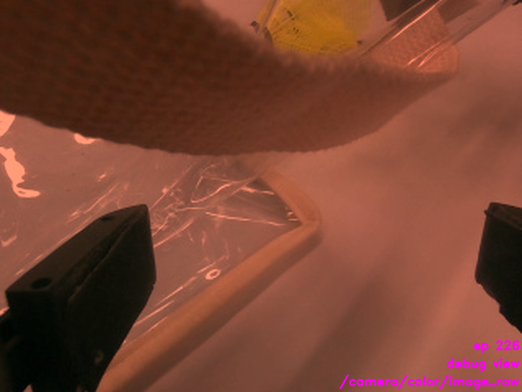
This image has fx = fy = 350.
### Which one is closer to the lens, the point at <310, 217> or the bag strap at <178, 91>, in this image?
the bag strap at <178, 91>

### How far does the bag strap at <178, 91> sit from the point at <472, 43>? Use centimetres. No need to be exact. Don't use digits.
forty-one centimetres

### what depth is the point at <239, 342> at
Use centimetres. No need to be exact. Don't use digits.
thirteen centimetres

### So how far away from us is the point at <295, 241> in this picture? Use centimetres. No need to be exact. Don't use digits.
fifteen centimetres

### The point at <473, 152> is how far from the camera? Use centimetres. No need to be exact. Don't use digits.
twenty-three centimetres

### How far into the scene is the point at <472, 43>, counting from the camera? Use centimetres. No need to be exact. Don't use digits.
thirty-five centimetres

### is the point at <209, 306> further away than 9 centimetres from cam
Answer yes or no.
yes

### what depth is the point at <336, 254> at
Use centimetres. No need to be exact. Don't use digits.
sixteen centimetres

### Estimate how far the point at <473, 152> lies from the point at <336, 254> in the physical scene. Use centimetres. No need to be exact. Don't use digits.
fourteen centimetres

